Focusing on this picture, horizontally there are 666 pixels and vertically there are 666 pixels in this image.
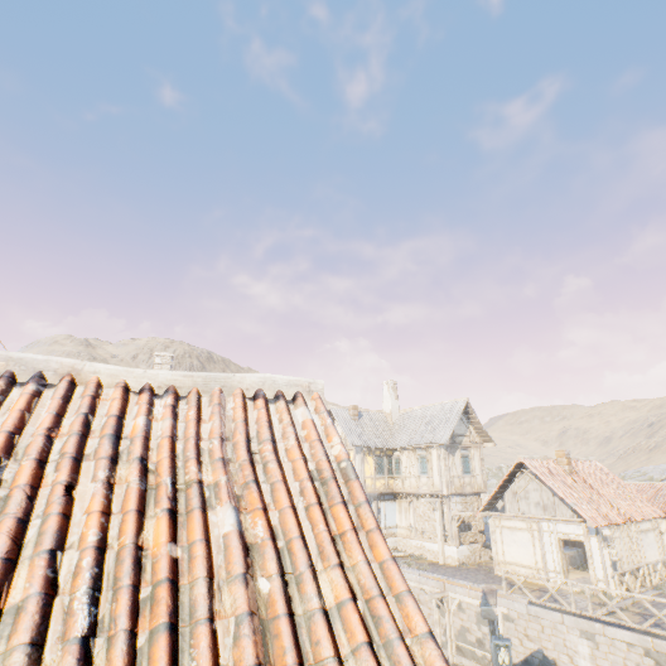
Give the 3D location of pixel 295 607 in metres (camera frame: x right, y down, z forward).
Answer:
(-0.19, 1.42, 1.98)

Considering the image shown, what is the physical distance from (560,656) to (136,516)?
19.5 meters

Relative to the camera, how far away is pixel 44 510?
2059mm

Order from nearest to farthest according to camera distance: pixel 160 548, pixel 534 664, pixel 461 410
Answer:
pixel 160 548 → pixel 534 664 → pixel 461 410

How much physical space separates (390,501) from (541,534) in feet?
35.2

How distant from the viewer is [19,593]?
1.68m

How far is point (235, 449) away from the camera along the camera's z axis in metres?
2.88

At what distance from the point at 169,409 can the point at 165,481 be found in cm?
76

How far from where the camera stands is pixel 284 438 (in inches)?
124

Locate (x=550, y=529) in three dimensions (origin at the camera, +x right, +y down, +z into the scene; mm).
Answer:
(10594, 9691, 19182)

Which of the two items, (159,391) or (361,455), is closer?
(159,391)

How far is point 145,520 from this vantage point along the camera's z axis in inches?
85.6

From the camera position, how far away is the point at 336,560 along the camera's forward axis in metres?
2.22

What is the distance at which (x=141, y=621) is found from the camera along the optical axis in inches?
67.5

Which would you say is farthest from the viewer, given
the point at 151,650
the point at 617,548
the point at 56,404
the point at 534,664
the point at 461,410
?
the point at 461,410

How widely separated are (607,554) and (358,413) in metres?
16.9

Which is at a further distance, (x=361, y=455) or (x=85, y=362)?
(x=361, y=455)

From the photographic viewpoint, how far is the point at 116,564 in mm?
1901

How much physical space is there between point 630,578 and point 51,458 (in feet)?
77.5

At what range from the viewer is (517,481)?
20.9 metres

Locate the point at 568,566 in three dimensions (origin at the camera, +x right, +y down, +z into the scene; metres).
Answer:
(12.86, 12.94, 21.40)

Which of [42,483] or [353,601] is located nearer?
[353,601]

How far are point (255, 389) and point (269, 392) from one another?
0.43ft
